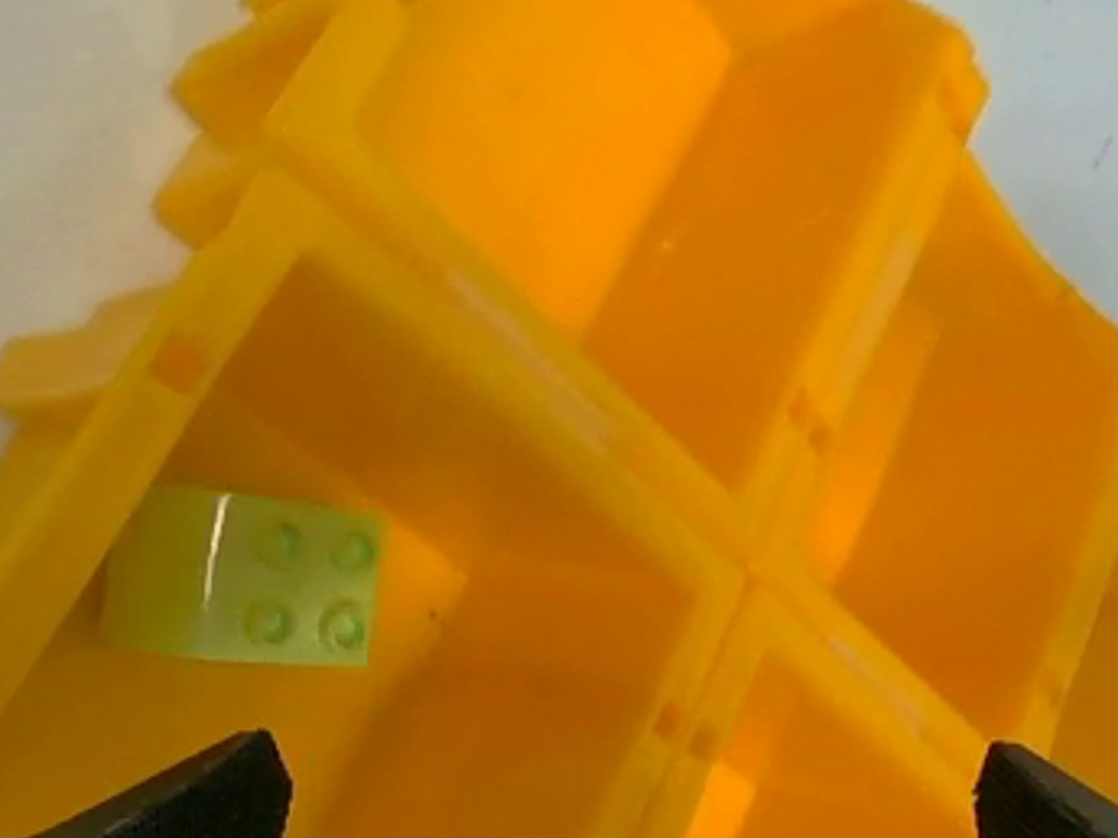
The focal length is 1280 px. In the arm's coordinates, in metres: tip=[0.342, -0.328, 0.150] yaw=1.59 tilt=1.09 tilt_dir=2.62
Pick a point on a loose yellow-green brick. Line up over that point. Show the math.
Loose yellow-green brick: pixel (251, 579)
Spot straight below the gripper: (159, 687)
Error right in the image ~ 0.009 m
Error up in the image ~ 0.021 m
Image right, in the arm's axes = (cos(yaw), sin(yaw)) = (cos(1.59), sin(1.59)) = (-0.019, 1.000)
Image up, in the arm's axes = (-sin(yaw), cos(yaw)) = (-1.000, -0.019)
Move = error right * image right + error up * image up = 0.009 * (-0.019, 1.000) + 0.021 * (-1.000, -0.019) = (-0.021, 0.009) m
New position = tip + move = (0.342, -0.328) + (-0.021, 0.009) = (0.321, -0.319) m
Length of the move = sqrt((-0.021)**2 + 0.009**2) = 0.023 m
Lined up already (within 0.02 m)? 0.023 >= 0.02, so no
